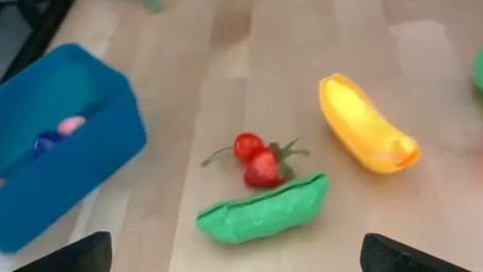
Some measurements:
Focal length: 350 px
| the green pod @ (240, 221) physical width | 0.028 meters |
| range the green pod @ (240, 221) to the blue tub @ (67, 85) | 0.251 meters |
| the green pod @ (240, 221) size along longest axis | 0.084 meters |
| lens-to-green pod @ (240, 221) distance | 0.232 meters |
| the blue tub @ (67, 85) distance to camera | 0.363 meters |
